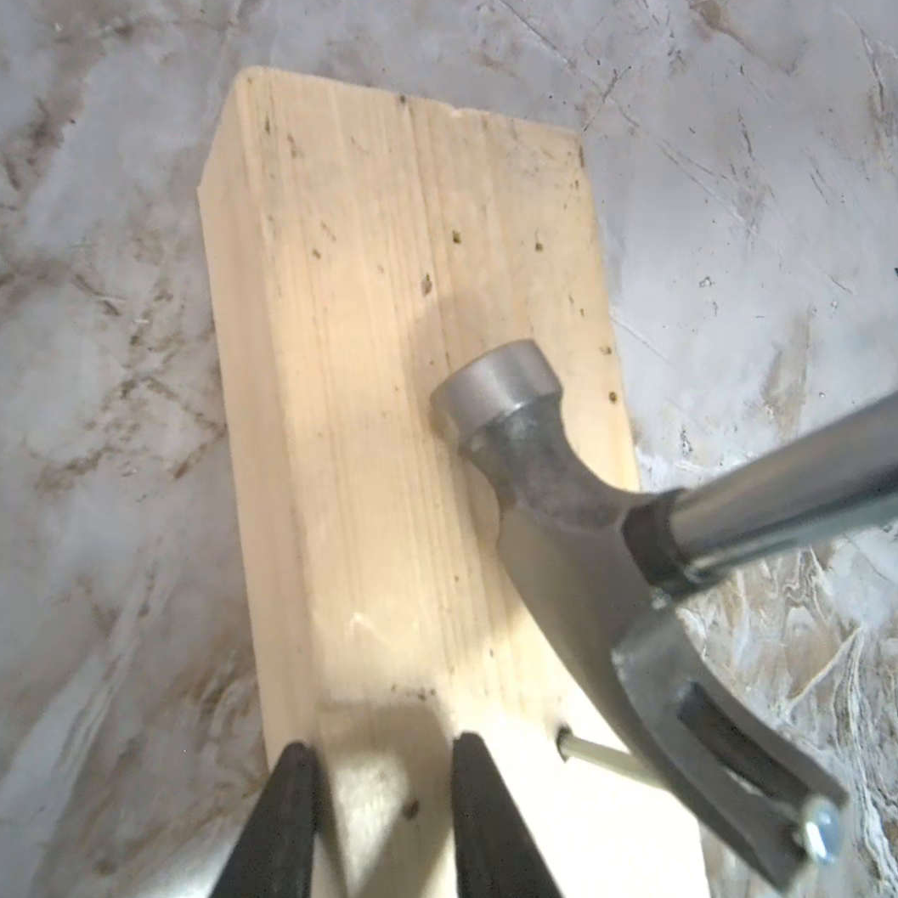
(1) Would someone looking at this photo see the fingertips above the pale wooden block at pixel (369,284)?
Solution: No.
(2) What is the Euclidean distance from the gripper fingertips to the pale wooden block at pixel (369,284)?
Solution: I estimate 7.9 centimetres.
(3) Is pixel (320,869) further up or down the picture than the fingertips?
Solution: Pixel (320,869) is further down in the picture.
